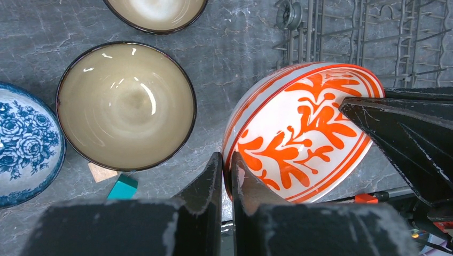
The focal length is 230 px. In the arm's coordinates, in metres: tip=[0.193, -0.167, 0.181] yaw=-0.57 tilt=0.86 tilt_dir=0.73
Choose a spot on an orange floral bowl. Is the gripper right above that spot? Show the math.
Orange floral bowl: pixel (302, 146)
Spot straight below the gripper: (190, 134)
Offset right in the picture: about 0.070 m
Offset up in the picture: about 0.001 m
Picture right, in the arm's axes = (cos(yaw), sin(yaw)) = (cos(-0.57), sin(-0.57)) = (0.842, -0.540)
Picture up, in the arm's axes = (-sin(yaw), cos(yaw)) = (0.540, 0.842)
Move = offset right * picture right + offset up * picture up = 0.070 * (0.842, -0.540) + 0.001 * (0.540, 0.842) = (0.059, -0.037) m
Target = tip + move = (0.193, -0.167) + (0.059, -0.037) = (0.252, -0.204) m
Distance to move = sqrt(0.059^2 + (-0.037)^2) = 0.070 m
Lined up (within 0.02 m)? 0.070 >= 0.02, so no
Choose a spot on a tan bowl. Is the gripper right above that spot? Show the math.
Tan bowl: pixel (126, 105)
Spot straight below the gripper: (190, 134)
Offset right in the picture: about -0.076 m
Offset up in the picture: about 0.039 m
Picture right, in the arm's axes = (cos(yaw), sin(yaw)) = (cos(-0.57), sin(-0.57)) = (0.842, -0.540)
Picture up, in the arm's axes = (-sin(yaw), cos(yaw)) = (0.540, 0.842)
Move = offset right * picture right + offset up * picture up = -0.076 * (0.842, -0.540) + 0.039 * (0.540, 0.842) = (-0.043, 0.074) m
Target = tip + move = (0.193, -0.167) + (-0.043, 0.074) = (0.150, -0.093) m
Distance to move = sqrt((-0.043)^2 + 0.074^2) = 0.086 m
Lined up (within 0.02 m)? 0.086 >= 0.02, so no
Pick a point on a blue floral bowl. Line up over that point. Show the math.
Blue floral bowl: pixel (32, 138)
Spot straight below the gripper: (190, 134)
Offset right in the picture: about -0.175 m
Offset up in the picture: about 0.002 m
Picture right, in the arm's axes = (cos(yaw), sin(yaw)) = (cos(-0.57), sin(-0.57)) = (0.842, -0.540)
Picture up, in the arm's axes = (-sin(yaw), cos(yaw)) = (0.540, 0.842)
Move = offset right * picture right + offset up * picture up = -0.175 * (0.842, -0.540) + 0.002 * (0.540, 0.842) = (-0.146, 0.096) m
Target = tip + move = (0.193, -0.167) + (-0.146, 0.096) = (0.047, -0.071) m
Distance to move = sqrt((-0.146)^2 + 0.096^2) = 0.175 m
Lined up to begin with (within 0.02 m)? 0.175 >= 0.02, so no
